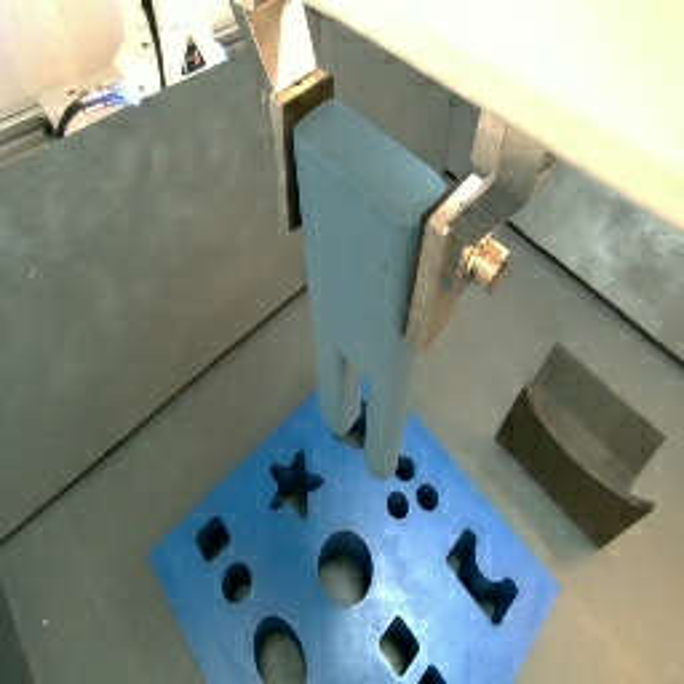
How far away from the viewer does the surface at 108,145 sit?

15.2 inches

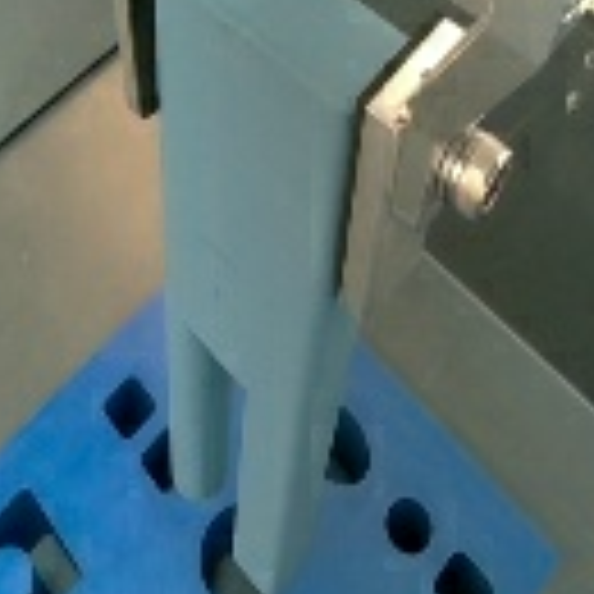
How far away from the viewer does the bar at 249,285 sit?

5.8 inches

